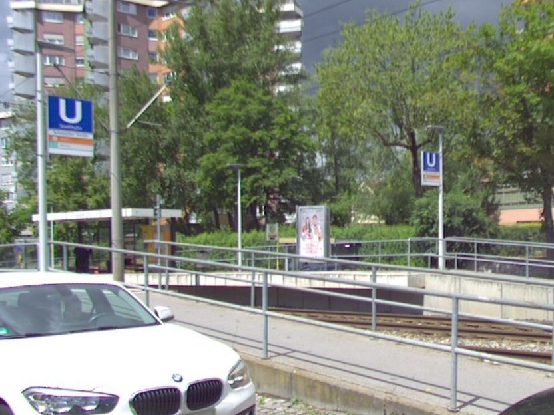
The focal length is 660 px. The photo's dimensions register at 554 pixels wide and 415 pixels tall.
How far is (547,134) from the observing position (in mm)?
21650

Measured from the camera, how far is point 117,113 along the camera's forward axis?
21.4 metres

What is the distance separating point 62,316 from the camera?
624cm

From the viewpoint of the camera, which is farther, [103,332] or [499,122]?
[499,122]

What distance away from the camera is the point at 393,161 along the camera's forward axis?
156 feet

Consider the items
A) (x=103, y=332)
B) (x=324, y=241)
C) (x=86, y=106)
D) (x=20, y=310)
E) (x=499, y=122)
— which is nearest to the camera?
(x=103, y=332)

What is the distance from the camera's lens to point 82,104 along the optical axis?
38.2 ft

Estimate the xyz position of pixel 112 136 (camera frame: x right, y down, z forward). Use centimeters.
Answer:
(-487, -204, 2129)

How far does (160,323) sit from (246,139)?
4525cm

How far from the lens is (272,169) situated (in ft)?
169

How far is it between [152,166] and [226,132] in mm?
6372

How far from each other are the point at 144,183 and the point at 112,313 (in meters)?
52.1

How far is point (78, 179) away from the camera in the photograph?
5935cm

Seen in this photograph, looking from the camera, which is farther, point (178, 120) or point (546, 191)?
point (178, 120)

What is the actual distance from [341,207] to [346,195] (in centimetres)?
392

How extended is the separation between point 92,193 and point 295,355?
5356cm

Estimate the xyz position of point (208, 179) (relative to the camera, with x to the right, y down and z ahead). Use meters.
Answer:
(-5.21, -2.13, 54.33)

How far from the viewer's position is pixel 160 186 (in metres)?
55.0

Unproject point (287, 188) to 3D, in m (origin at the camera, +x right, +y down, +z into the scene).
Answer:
(0.96, -1.38, 51.77)

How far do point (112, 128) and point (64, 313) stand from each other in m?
15.3

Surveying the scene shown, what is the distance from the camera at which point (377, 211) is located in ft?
159

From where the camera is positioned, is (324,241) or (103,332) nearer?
(103,332)

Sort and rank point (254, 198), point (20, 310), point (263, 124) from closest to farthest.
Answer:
point (20, 310) < point (254, 198) < point (263, 124)
